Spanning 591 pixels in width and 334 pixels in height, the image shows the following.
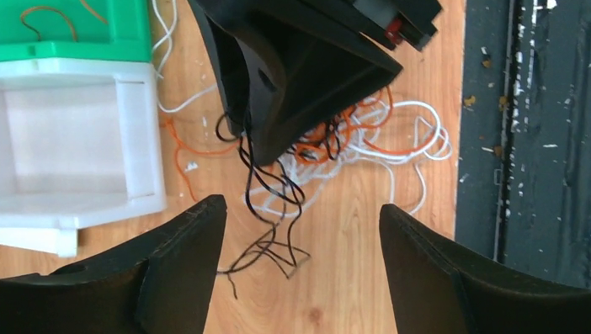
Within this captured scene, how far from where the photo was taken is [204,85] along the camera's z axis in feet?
1.02

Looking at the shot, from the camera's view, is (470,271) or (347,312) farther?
(347,312)

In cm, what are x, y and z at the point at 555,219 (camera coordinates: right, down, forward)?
(20.4, 4.1, 27.8)

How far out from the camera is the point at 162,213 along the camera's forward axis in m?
0.34

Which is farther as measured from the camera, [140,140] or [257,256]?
[257,256]

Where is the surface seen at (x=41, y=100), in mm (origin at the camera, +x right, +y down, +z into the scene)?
(-236, -62, 339)

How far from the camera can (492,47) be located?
278 mm

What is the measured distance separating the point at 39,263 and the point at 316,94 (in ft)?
1.22

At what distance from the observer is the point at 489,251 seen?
0.30 m

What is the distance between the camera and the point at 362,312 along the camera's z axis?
0.32m

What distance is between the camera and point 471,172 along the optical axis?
0.29 meters

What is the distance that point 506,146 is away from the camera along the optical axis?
0.931 ft

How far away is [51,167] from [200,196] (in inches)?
5.92

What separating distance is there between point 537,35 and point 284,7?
0.870 ft

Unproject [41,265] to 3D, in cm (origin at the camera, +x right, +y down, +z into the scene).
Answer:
(-25.7, 10.0, 37.1)

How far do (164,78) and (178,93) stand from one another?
0.02 metres

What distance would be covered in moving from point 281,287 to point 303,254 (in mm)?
38

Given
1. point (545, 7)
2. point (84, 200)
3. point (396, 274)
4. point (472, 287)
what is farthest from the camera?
point (84, 200)

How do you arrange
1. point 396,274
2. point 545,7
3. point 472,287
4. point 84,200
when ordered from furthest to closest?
1. point 84,200
2. point 545,7
3. point 396,274
4. point 472,287

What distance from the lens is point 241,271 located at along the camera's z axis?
1.090 ft

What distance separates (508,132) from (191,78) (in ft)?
0.87

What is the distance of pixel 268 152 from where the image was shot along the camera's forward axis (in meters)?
0.16

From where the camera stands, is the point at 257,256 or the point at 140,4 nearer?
the point at 140,4
